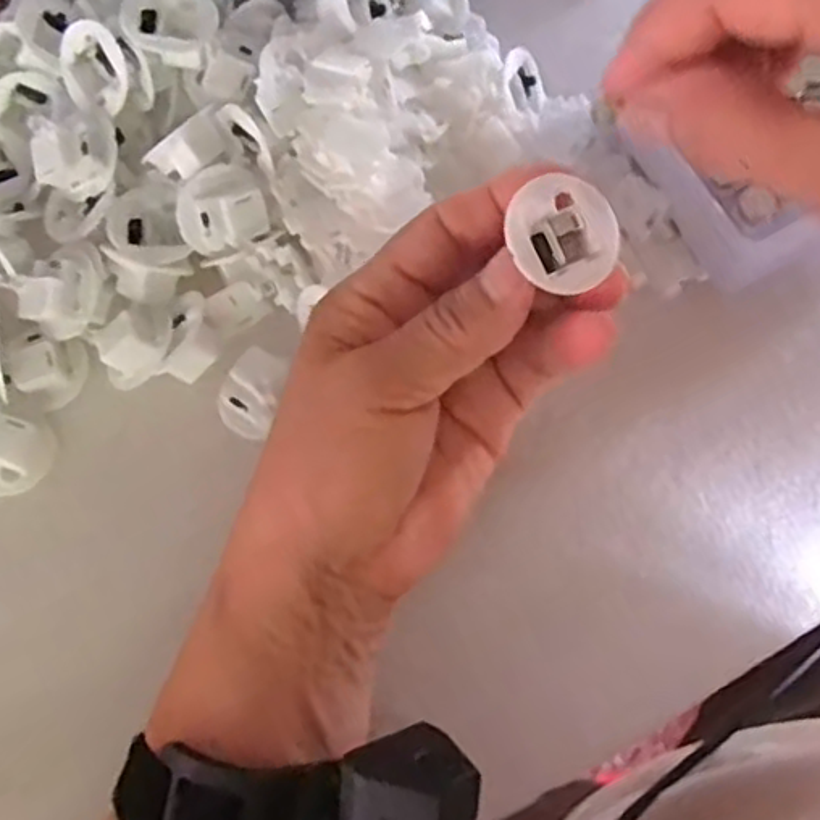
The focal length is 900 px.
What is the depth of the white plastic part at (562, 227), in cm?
24.8
